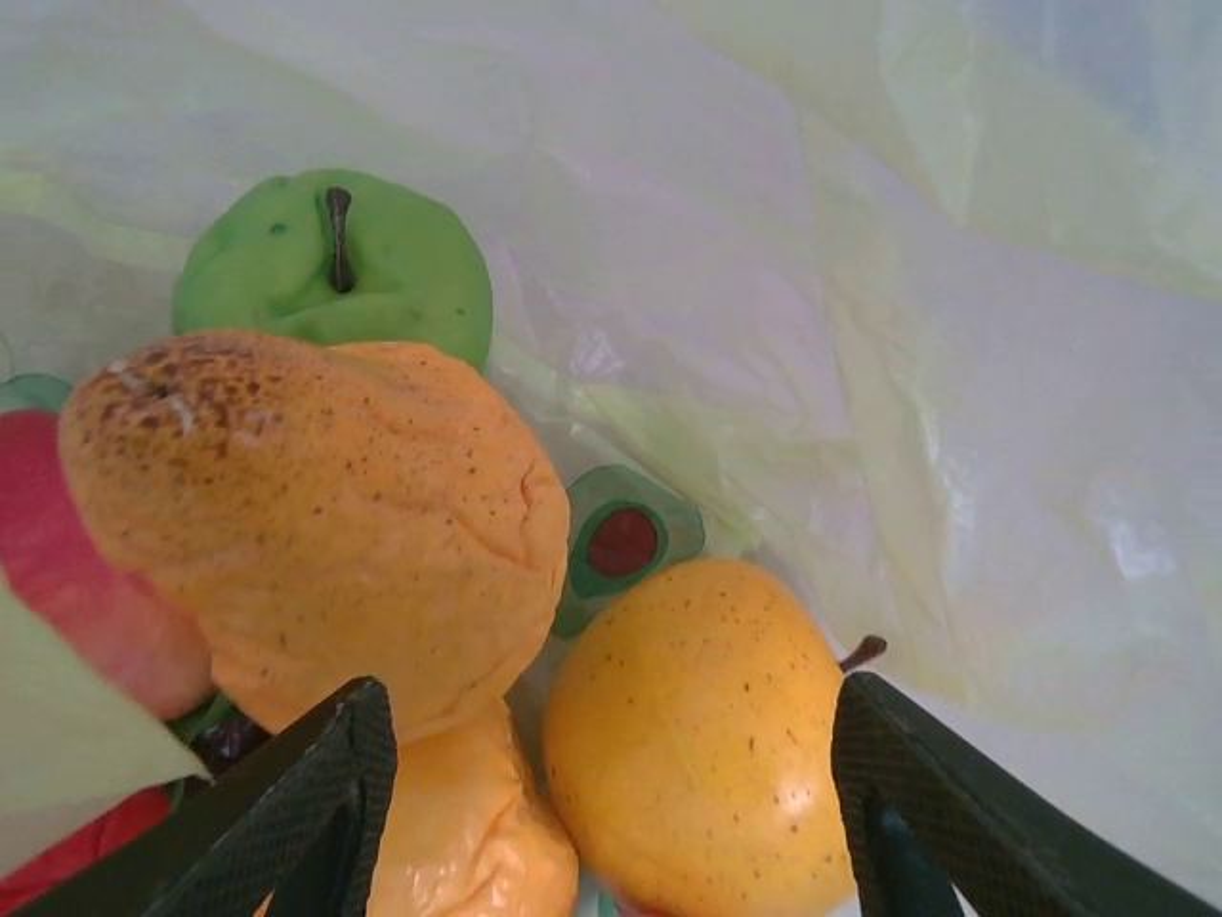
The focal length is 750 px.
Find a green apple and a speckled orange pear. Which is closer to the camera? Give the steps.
Green apple: at (335, 268), depth ~ 15.9 cm
Speckled orange pear: at (327, 537), depth ~ 10.8 cm
Comparison: 10.8 < 15.9
Answer: speckled orange pear
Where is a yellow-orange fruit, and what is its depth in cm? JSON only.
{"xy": [697, 747], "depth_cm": 14.0}
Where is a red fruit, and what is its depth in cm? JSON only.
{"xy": [77, 575], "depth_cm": 13.1}
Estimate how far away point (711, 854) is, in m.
0.139
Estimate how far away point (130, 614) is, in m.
0.131
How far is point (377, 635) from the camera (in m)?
0.112
